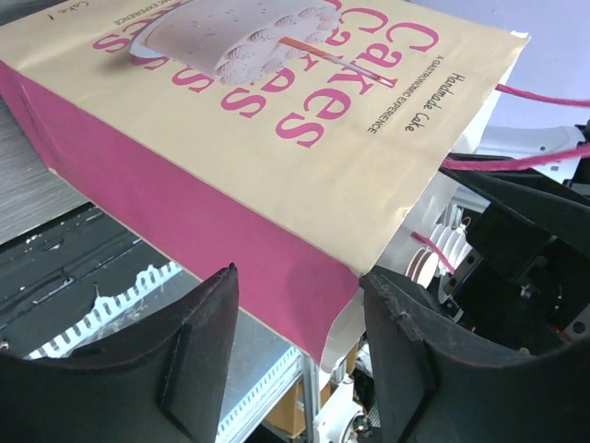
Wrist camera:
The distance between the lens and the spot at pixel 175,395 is 3 inches.
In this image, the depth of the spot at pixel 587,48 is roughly 23 inches.
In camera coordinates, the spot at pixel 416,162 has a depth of 7 inches.
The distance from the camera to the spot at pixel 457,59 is 8 inches.
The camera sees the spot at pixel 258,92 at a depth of 8 inches.
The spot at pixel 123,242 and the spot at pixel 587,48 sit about 28 inches from each other.
